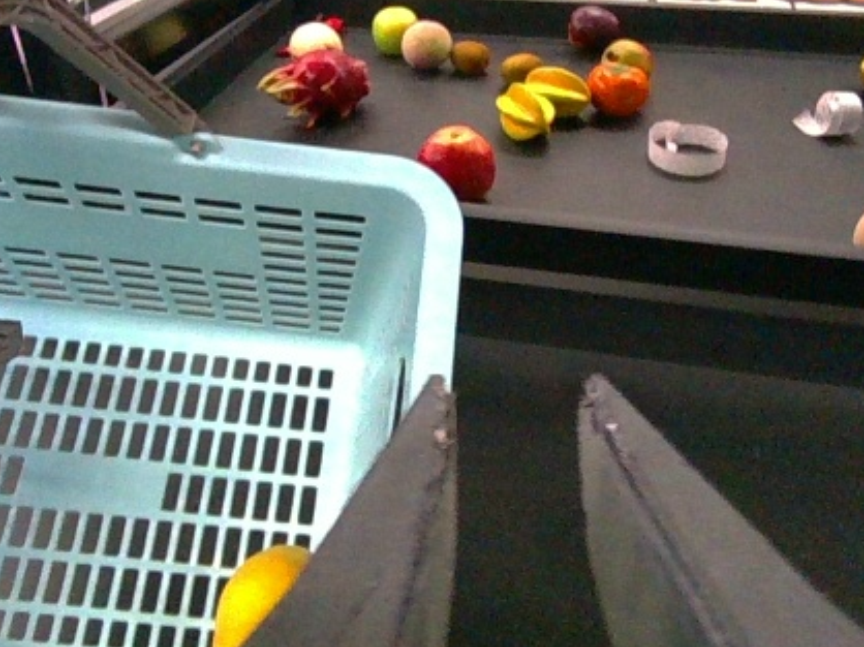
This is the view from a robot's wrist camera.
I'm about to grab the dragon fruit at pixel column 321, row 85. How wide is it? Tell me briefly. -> About 9.2 centimeters, judging by the image.
